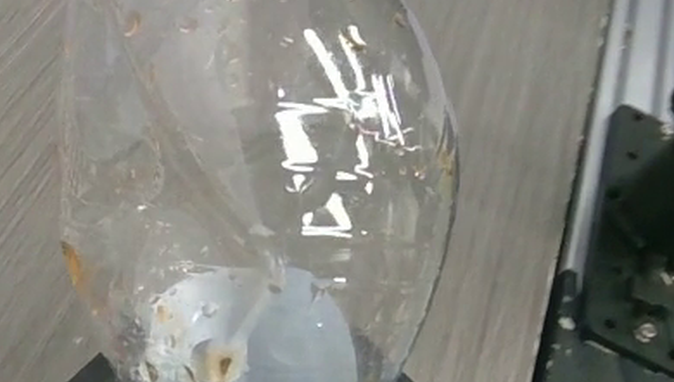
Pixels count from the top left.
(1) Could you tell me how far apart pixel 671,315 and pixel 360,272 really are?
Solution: approximately 41.6 centimeters
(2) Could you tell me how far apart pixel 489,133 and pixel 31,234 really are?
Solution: approximately 29.6 centimeters
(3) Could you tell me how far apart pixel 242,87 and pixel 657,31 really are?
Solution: approximately 63.2 centimeters
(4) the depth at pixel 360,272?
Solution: approximately 8.2 centimeters
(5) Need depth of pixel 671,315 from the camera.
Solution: approximately 44.8 centimeters
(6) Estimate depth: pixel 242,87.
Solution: approximately 8.0 centimeters
